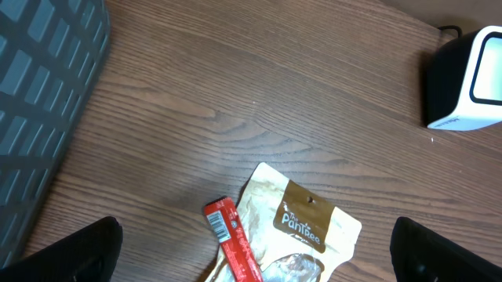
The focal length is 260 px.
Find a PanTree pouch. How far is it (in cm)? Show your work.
Pixel: (302, 233)
Edge pixels: (238, 206), (337, 266)
Span in the image = sqrt((337 - 238)^2 + (266 - 206)^2) = 116 px
Actual span: about 13.8 cm
Distance from the camera = focal length * actual span / span in the image = 260 * 13.8 / 116 = 30.9 cm
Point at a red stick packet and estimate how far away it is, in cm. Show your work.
Pixel: (220, 211)
Edge pixels: (222, 248), (246, 238)
Span in the image = sqrt((246 - 222)^2 + (248 - 238)^2) = 26 px
Actual span: about 2.8 cm
Distance from the camera = focal length * actual span / span in the image = 260 * 2.8 / 26 = 28.0 cm
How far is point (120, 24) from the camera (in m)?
0.300
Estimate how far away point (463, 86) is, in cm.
30.9
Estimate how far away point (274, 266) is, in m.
0.279
